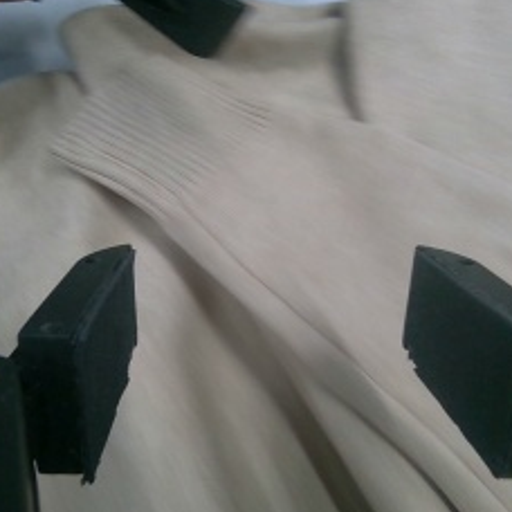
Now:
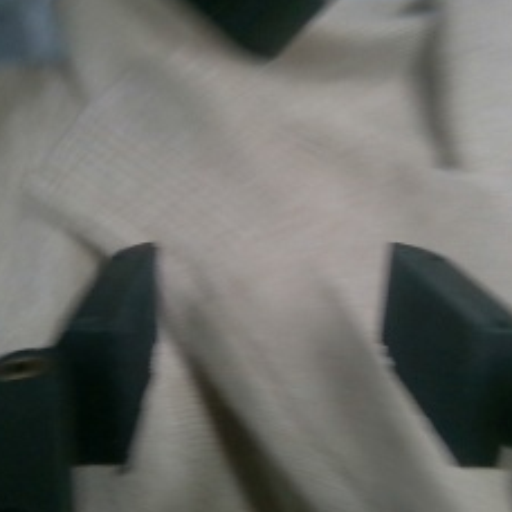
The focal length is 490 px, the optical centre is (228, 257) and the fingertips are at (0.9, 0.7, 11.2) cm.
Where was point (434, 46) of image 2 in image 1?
[344, 38]
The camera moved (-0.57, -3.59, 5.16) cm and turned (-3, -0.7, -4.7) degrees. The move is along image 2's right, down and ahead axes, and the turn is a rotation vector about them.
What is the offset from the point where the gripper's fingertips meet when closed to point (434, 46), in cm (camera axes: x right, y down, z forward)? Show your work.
In image 1: (344, 38)
Lens distortion: small
Without the rotation = (344, 38) rotated by (3, 0.7, 4.7) degrees = (372, 17)
Disparity in x = 372 - 434 = -62 px
Pixels from centre = 372 - 228 = 144 px
Depth = (focal length * move right - pixels from centre * move ahead) / disparity = (490 * (-0.57) - 144 * 5.16) / (-62) = (-279.3 - 743.04) / (-62) = -1022.34 / (-62) = 16.5 cm
Right of the camera = (x - centre x) * depth / focal length = (434 - 228) * 16.5 / 490 = 6.9 cm
Down from the camera = (y - centre y) * depth / focal length = (46 - 257) * 16.5 / 490 = -7.1 cm
From the fingertips = (right, down, depth) - fingertips = (6.9, -7.1, 16.5) - (0.9, 0.7, 11.2) = (6.0, -7.8, 5.3) cm
Between the fingers? no
